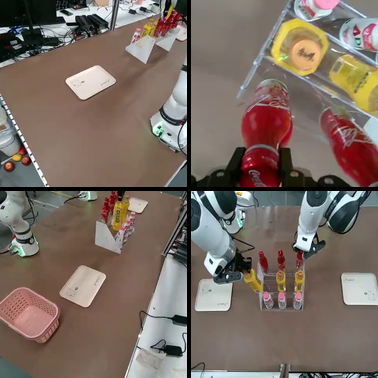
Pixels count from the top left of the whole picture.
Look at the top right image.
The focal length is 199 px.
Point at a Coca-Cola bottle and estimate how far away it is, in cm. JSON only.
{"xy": [266, 122], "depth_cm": 16.8}
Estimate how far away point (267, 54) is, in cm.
28.7
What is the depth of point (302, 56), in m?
0.192
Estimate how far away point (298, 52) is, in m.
0.191
